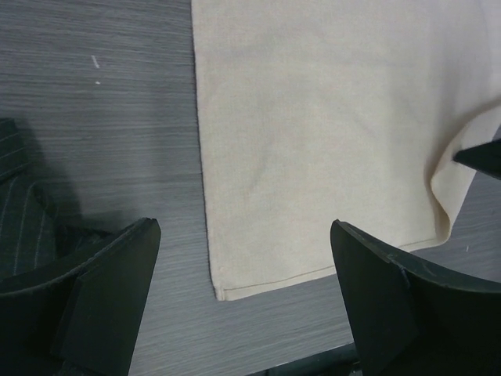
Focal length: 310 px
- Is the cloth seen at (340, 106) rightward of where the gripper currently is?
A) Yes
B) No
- A
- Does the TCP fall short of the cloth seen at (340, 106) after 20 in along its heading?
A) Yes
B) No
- B
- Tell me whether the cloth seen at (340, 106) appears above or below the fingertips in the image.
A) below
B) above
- B
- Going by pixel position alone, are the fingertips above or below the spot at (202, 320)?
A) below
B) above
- B
